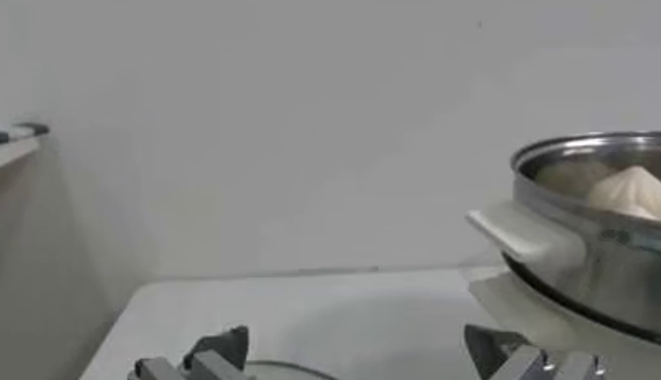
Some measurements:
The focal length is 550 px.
- Estimate depth: the spot at pixel (230,126). I need it in millimeters. Reply in plain English.
- 708mm.
- Estimate depth: the spot at pixel (275,209). I need it in millimeters. Reply in plain English.
- 741mm.
- Estimate depth: the bun at (633,192). I need it in millimeters. Reply in plain English.
- 471mm.
- Estimate depth: the spot at pixel (161,192). I need it in millimeters. Reply in plain English.
- 729mm.
